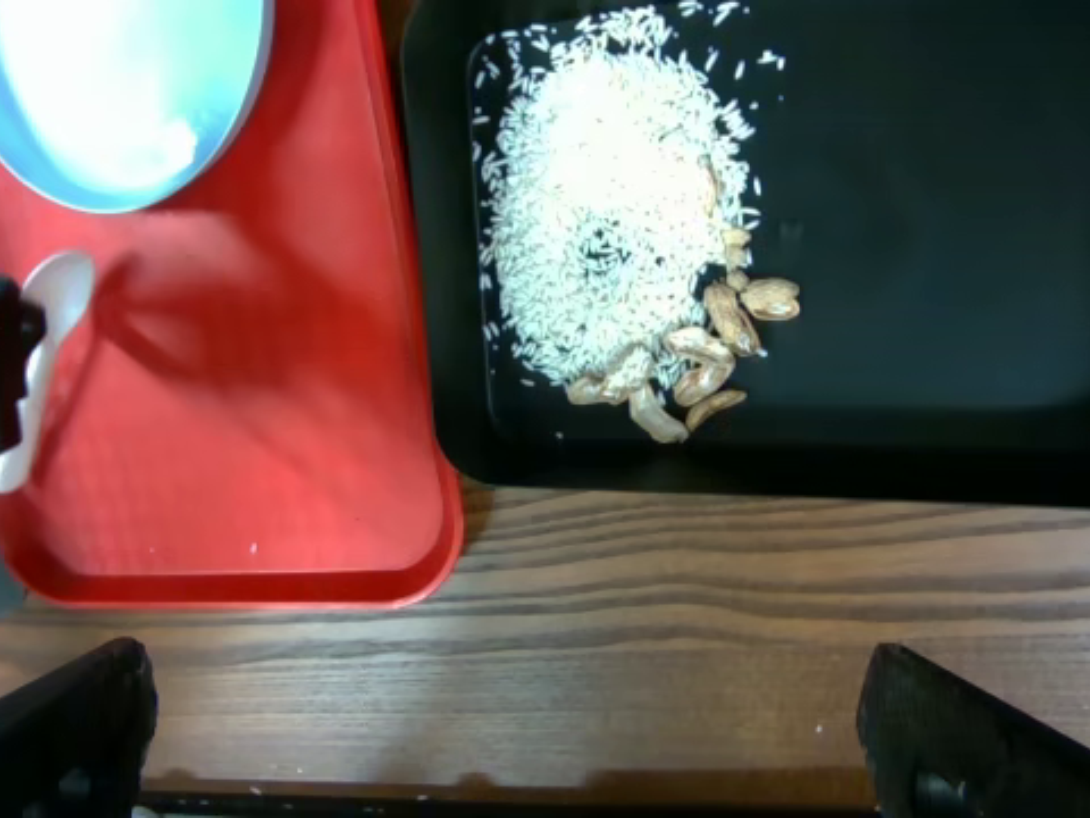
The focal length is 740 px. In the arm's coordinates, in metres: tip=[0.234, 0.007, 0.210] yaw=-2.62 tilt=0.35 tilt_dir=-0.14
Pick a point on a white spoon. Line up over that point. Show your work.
White spoon: pixel (62, 282)
Spot straight below the gripper: (658, 385)
Error right in the image ≈ -0.283 m
Error up in the image ≈ 0.037 m
Image right, in the arm's axes = (cos(yaw), sin(yaw)) = (cos(-2.62), sin(-2.62)) = (-0.867, -0.498)
Image up, in the arm's axes = (-sin(yaw), cos(yaw)) = (0.498, -0.867)
Move = error right × image right + error up × image up = -0.283 × (-0.867, -0.498) + 0.037 × (0.498, -0.867) = (0.264, 0.109) m
Goal = tip + move = (0.234, 0.007) + (0.264, 0.109) = (0.498, 0.116) m
Distance to move = √(0.264² + 0.109²) = 0.286 m
Lined up already (within 0.02 m)? 0.286 ≥ 0.02, so no
